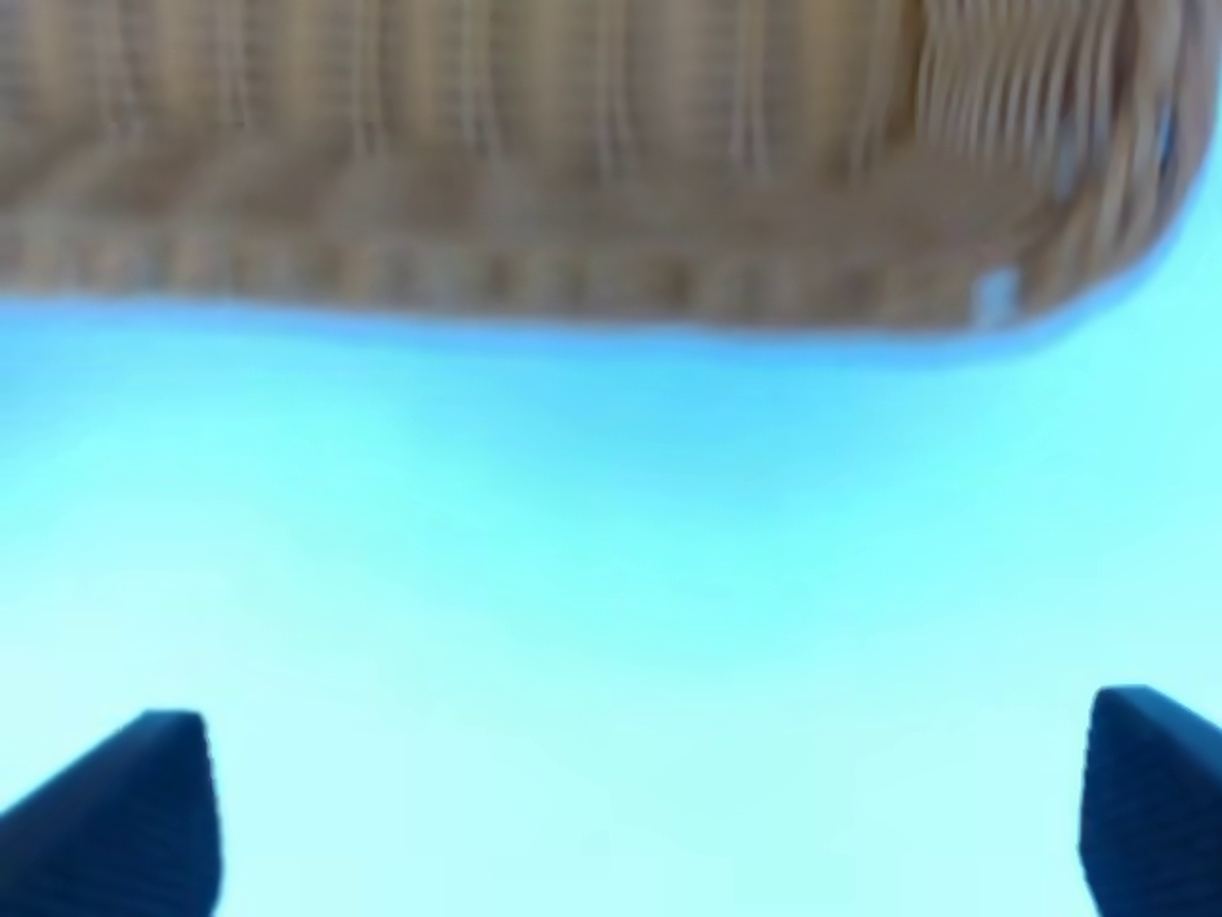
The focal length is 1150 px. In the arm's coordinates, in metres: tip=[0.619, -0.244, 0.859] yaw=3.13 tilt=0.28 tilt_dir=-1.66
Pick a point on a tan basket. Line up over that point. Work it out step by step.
Tan basket: at (783, 163)
Spot straight below the gripper: (615, 540)
Gap right in the picture ≈ 0.035 m
Gap up in the picture ≈ 0.078 m
Picture right, in the arm's axes = (cos(yaw), sin(yaw)) = (cos(3.13), sin(3.13)) = (-1.000, 0.012)
Picture up, in the arm's axes = (-sin(yaw), cos(yaw)) = (-0.012, -1.000)
Move = gap right · picture right + gap up · picture up = 0.035 · (-1.000, 0.012) + 0.078 · (-0.012, -1.000) = (-0.036, -0.078) m
New position = tip + move = (0.619, -0.244) + (-0.036, -0.078) = (0.583, -0.322) m
Length of the move = √((-0.036)² + (-0.078)²) = 0.086 m
Lined up to begin with (within 0.02 m)? 0.086 ≥ 0.02, so no
